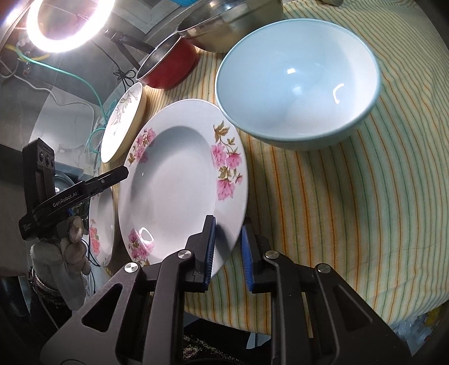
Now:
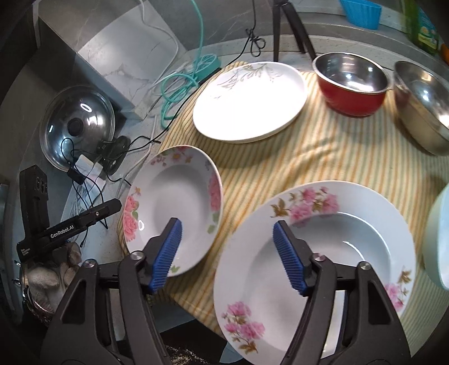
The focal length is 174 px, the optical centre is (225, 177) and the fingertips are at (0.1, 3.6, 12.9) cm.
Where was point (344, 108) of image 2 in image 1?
[169, 82]
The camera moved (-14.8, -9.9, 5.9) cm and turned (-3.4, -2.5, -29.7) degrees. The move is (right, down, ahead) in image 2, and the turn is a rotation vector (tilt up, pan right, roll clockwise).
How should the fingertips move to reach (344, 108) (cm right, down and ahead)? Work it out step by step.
In image 1: (169, 82)
Lens distortion: too large to triangulate
Depth by eye ~ 16.5 cm
Right of the camera ~ 14.8 cm
Down from the camera ~ -8.5 cm
From the fingertips = (right, down, depth) - fingertips = (14.8, -8.5, 16.5) - (0.1, 3.6, 12.9) = (14.7, -12.1, 3.6) cm
Would the fingertips close on that exact spot? no
